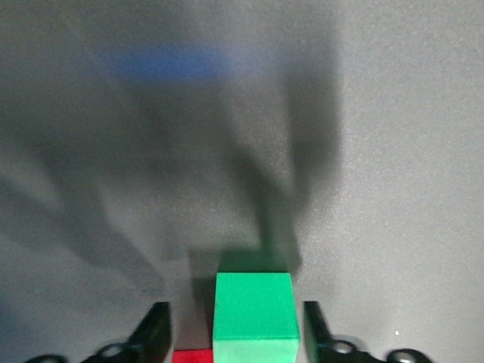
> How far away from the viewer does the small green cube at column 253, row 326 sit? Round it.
~5 inches
